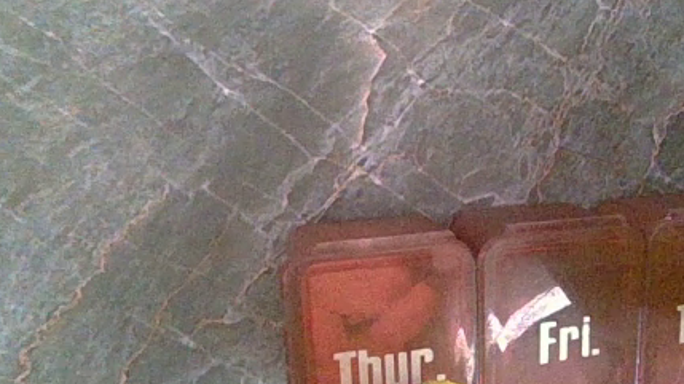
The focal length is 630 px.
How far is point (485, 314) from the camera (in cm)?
9.5
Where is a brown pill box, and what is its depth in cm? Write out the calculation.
Pixel: (377, 292)
Endpoints: (285, 329), (474, 314)
Apparent size = √((474 − 285)² + (329 − 314)²) = 190 px
Physical size ≈ 2.8 cm
Depth = focal length × physical size ÷ apparent size = 630 × 2.8 ÷ 190 = 9.3 cm
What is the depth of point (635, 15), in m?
0.118
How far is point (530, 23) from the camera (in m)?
0.113
